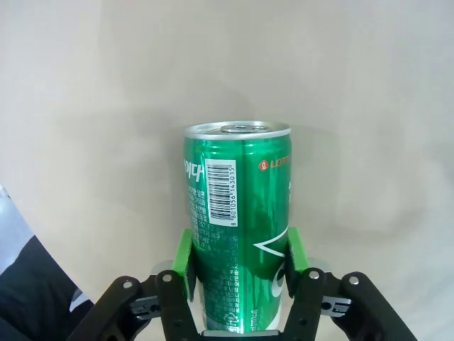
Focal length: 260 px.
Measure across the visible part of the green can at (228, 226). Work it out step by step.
Real span ≈ 4.6 cm
Edges: (192, 226), (287, 226)
Span in the image = 287 − 192 = 95 px
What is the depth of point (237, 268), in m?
0.12
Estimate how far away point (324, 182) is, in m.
0.15
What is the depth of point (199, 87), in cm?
14.0
